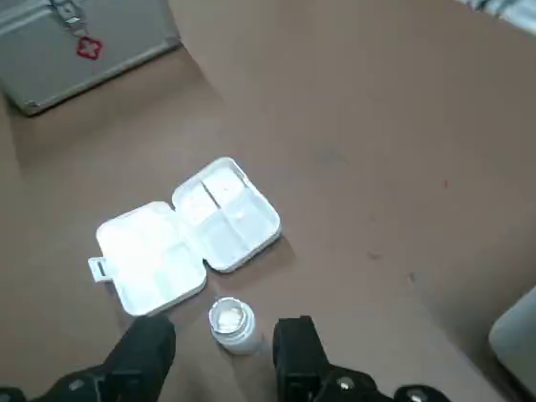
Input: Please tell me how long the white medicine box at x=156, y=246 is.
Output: 15.4 cm
